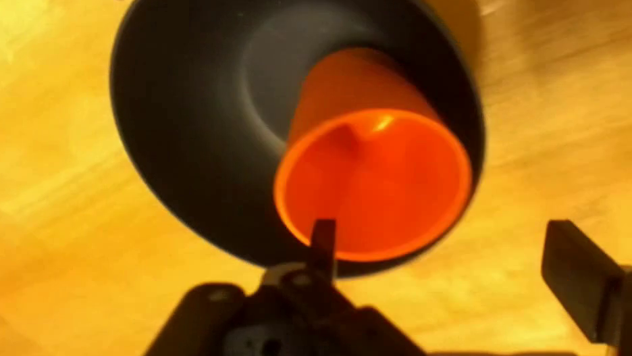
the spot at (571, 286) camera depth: 5.5 inches
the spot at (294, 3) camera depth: 9.8 inches
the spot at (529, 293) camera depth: 13.0 inches
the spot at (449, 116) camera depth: 8.8 inches
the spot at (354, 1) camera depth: 9.3 inches
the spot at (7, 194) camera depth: 16.4 inches
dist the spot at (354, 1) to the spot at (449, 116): 2.8 inches
